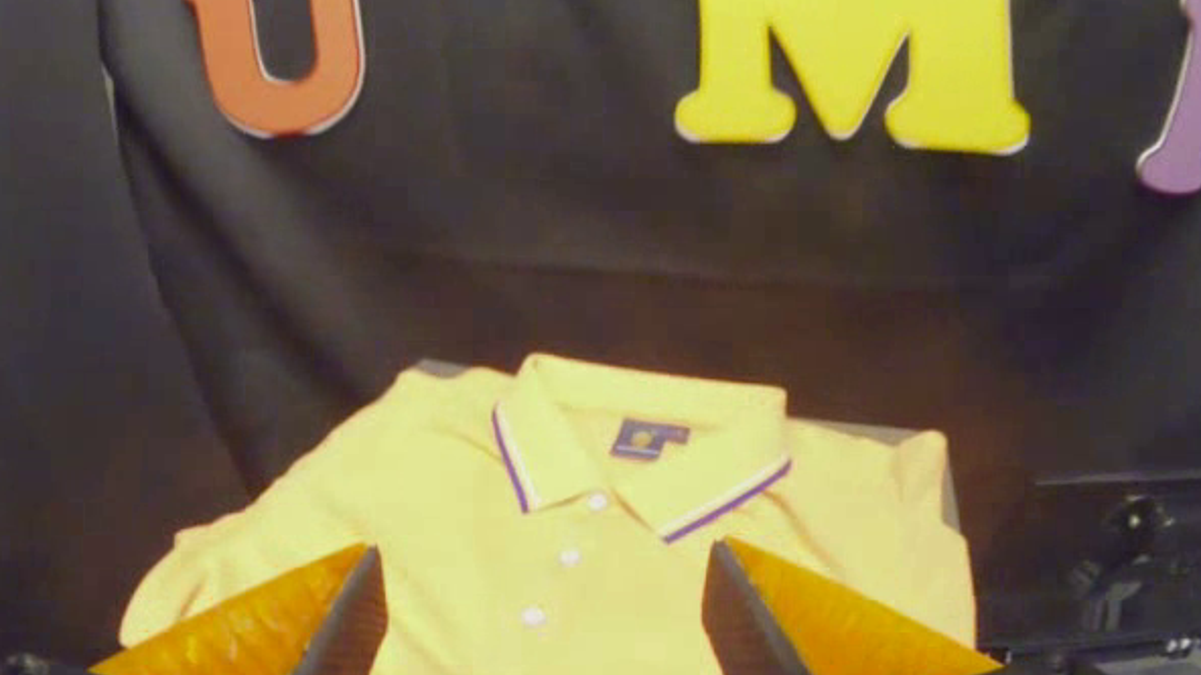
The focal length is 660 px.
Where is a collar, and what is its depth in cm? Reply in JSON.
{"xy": [713, 471], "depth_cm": 38.0}
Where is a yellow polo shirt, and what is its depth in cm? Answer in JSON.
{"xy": [542, 487], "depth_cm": 38.9}
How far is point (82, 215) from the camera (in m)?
0.909
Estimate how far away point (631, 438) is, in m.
0.422
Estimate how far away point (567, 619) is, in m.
0.297
